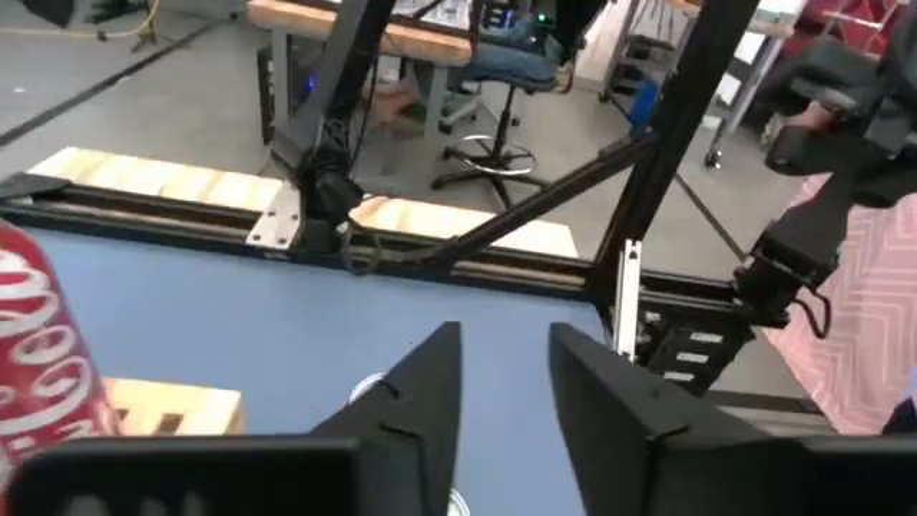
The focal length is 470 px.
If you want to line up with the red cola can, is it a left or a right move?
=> Left
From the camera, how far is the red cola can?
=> 14.0 centimeters
